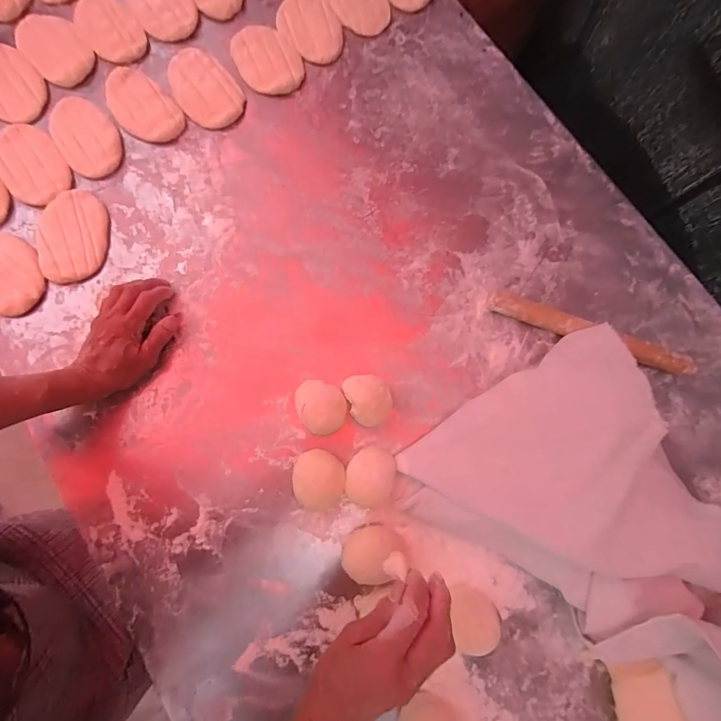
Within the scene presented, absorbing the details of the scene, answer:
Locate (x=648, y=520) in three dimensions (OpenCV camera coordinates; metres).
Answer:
(0.271, 0.150, 0.365)

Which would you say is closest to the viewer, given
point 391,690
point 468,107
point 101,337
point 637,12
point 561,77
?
point 391,690

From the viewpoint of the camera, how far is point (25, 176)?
523 millimetres

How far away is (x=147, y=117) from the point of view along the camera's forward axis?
55.0 centimetres

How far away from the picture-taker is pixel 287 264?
1.681 ft

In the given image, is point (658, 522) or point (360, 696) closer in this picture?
point (360, 696)

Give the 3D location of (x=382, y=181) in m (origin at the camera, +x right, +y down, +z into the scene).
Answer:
(0.031, -0.250, 0.545)

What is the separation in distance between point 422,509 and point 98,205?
57.2 centimetres

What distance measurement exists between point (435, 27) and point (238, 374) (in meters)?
0.61

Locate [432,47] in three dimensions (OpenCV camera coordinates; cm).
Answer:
(11.0, -47.9, 59.5)

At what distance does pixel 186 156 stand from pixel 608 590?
0.72m

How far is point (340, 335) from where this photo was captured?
495mm

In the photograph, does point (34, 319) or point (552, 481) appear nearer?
point (552, 481)

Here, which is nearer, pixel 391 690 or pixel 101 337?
pixel 391 690

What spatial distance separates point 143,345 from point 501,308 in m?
0.43

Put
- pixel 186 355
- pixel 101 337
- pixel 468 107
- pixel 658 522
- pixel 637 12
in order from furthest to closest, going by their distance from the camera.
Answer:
pixel 637 12 > pixel 468 107 > pixel 186 355 > pixel 101 337 > pixel 658 522

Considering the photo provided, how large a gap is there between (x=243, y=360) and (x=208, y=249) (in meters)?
0.16

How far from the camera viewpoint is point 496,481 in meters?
0.41

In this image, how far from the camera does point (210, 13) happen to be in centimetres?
60.8

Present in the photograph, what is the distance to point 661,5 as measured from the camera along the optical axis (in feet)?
2.31

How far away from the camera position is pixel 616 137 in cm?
94.5

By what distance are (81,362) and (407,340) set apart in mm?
375

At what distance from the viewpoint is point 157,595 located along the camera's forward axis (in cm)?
41.9
